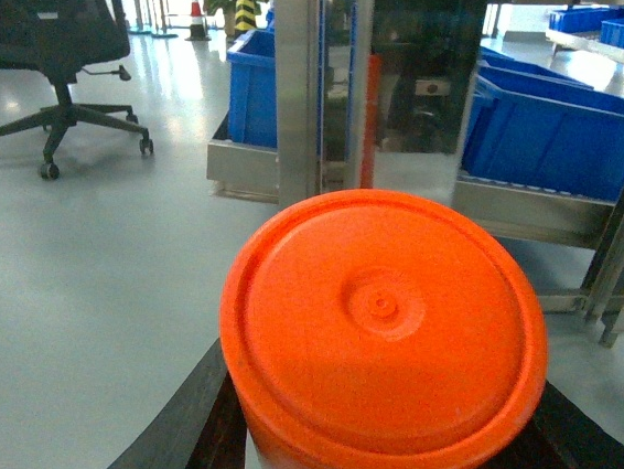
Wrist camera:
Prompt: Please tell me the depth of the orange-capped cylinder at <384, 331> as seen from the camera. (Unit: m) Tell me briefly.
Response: Its depth is about 0.065 m.

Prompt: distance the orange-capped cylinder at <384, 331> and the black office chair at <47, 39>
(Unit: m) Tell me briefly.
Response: They're about 1.721 m apart.

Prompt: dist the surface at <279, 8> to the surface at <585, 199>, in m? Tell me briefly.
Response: About 0.686 m, straight-line.

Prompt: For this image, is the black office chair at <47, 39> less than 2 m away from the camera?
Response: yes

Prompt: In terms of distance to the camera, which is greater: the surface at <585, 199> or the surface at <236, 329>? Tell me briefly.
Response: Probably the surface at <585, 199>.

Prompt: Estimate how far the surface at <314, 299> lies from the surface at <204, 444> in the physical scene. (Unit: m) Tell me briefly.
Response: The distance is about 0.026 m.

